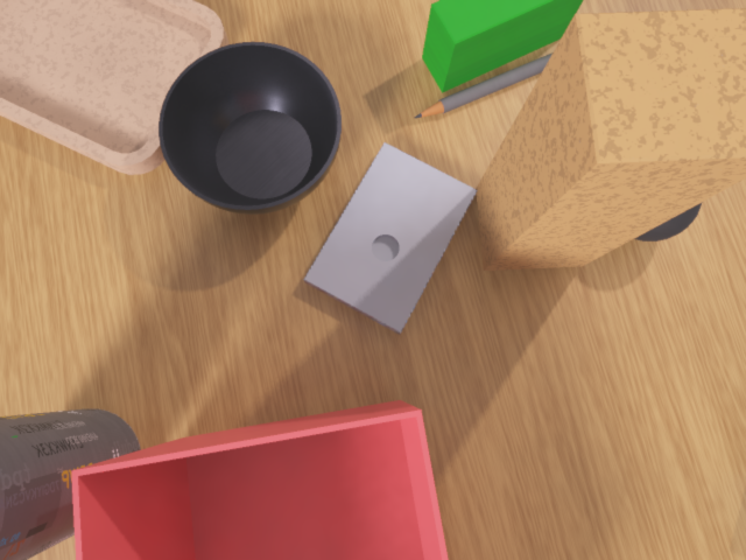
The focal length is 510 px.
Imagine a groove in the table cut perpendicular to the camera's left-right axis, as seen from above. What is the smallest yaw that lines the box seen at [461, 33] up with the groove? 59 deg
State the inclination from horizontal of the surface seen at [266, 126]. 0 deg
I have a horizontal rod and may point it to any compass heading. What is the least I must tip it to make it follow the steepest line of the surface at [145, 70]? 0 deg
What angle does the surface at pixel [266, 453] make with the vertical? 90 deg
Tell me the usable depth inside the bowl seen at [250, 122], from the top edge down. 1.3 inches
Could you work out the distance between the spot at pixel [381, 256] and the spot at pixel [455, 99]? 3.8 inches
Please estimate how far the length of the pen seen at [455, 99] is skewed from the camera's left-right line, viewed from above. 25 deg
